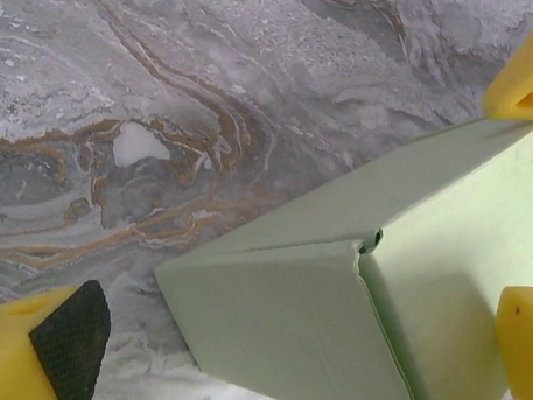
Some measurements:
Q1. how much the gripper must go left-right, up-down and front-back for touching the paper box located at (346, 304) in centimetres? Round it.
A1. 1 centimeter to the right / 1 centimeter up / 0 centimeters back

